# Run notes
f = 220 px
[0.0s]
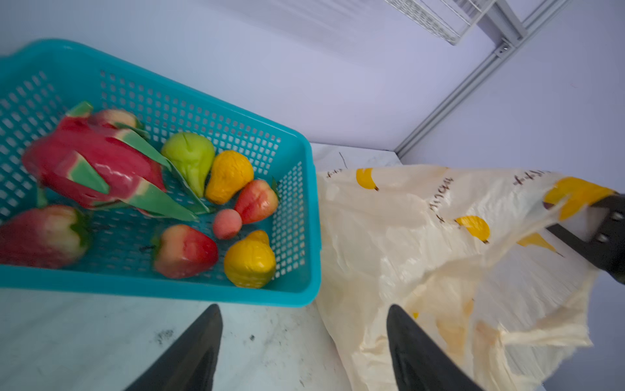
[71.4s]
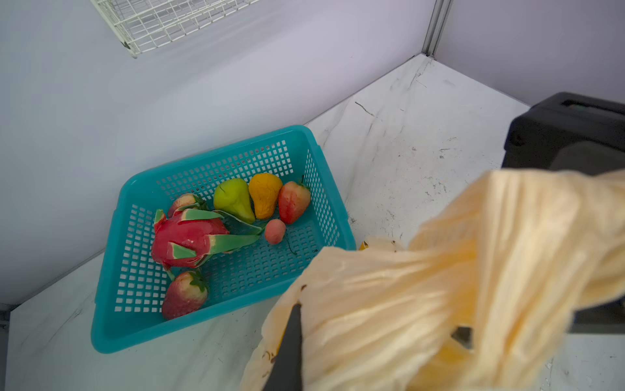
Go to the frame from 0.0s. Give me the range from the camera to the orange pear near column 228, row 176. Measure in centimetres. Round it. ~33 cm
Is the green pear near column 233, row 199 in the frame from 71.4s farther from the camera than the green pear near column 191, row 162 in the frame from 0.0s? Yes
